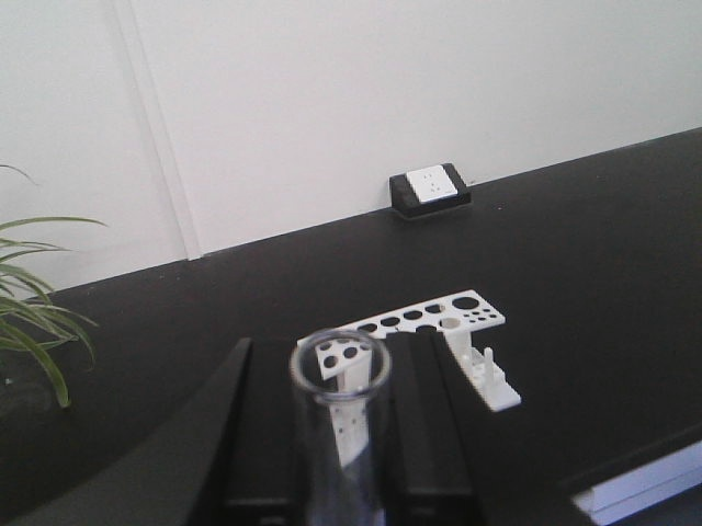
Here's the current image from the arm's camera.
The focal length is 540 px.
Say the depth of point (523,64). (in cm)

115.9 cm

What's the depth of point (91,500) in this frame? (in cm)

6.8 cm

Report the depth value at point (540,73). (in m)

1.180 m

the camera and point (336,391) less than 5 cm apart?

Nope

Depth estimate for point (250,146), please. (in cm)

103.7 cm

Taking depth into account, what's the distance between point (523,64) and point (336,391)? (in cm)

120.0 cm

